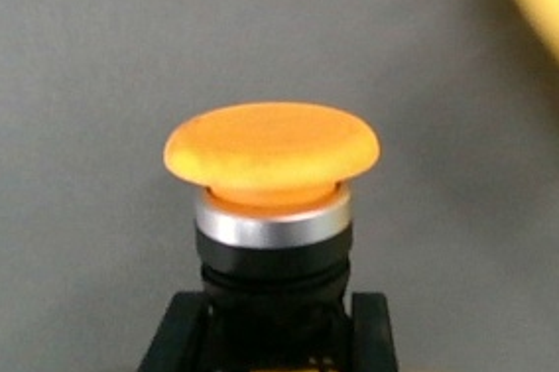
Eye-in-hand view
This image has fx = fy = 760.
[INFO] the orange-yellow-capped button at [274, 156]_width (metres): 0.039
